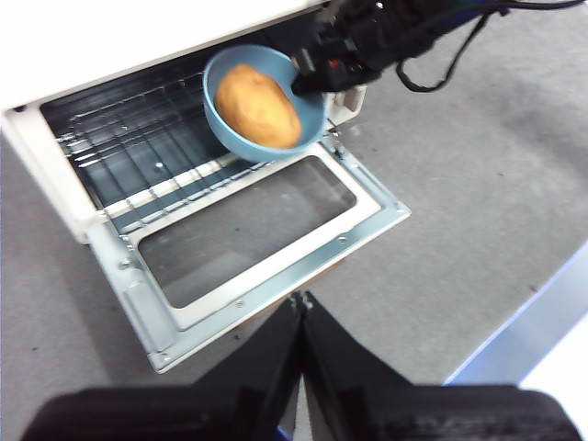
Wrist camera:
How much should the hand move up or down, in its own frame, to line up with the potato? A rough figure will do. Spell it out.
Up three centimetres.
How much should the hand move up or down, in its own frame, to line up with the bowl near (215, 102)? A rough figure will do. Spell it out.
Up four centimetres.
From the tips of the fingers, how far forward along the approach axis is the bowl? A rough figure will do. Spell it out.
Thirty-two centimetres.
Tell me how far into the scene the potato sits, measured from the camera. A rough figure will do. Spell it out.
Forty centimetres.
